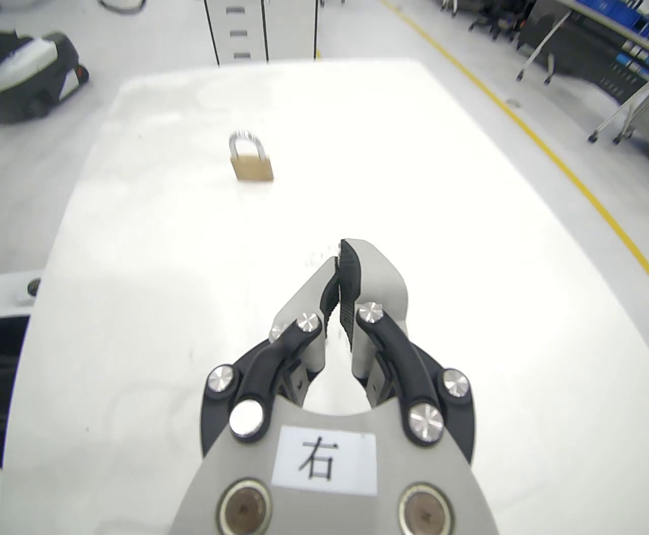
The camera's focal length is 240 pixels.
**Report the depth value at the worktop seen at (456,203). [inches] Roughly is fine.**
11 inches

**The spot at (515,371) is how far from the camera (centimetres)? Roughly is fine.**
19 centimetres

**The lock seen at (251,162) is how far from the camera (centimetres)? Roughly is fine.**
28 centimetres

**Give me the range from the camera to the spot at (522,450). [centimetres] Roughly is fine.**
16 centimetres

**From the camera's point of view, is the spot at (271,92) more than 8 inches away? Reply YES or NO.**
YES

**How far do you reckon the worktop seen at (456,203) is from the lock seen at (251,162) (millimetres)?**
248 millimetres

